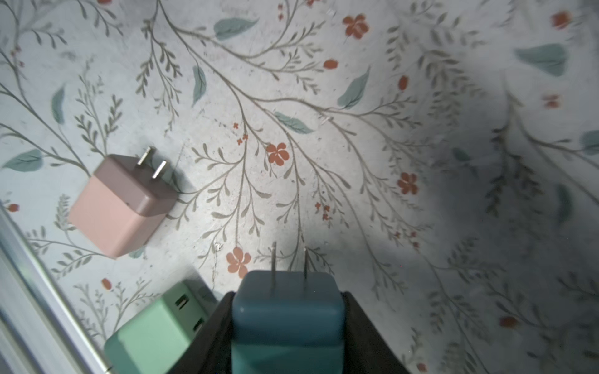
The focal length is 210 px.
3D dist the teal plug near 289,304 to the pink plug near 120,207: 11.1 cm
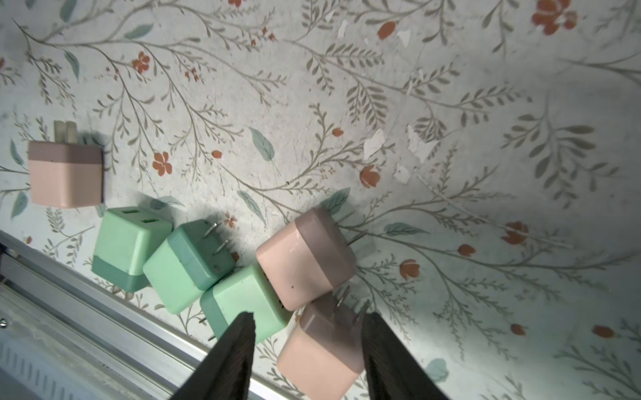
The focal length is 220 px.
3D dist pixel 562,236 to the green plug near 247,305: 17.3 cm
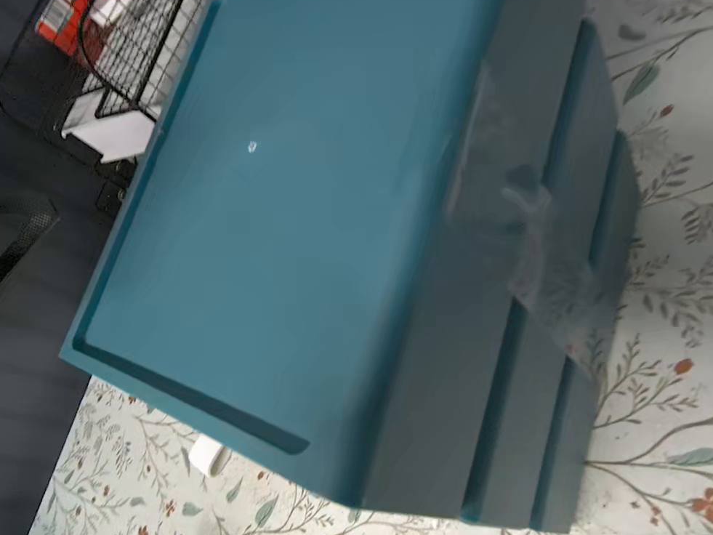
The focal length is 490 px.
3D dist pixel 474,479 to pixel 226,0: 24.5 cm
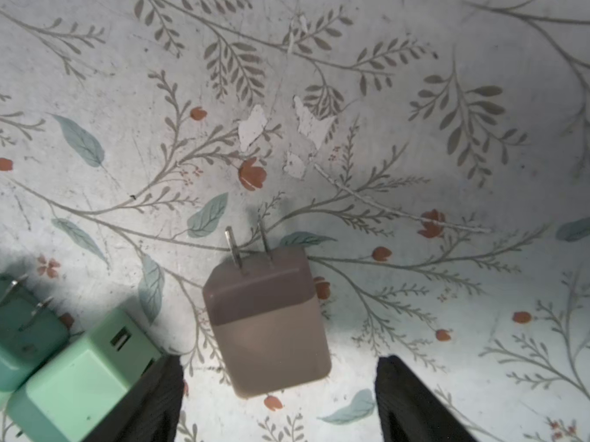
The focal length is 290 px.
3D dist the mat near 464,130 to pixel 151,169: 13.5 cm
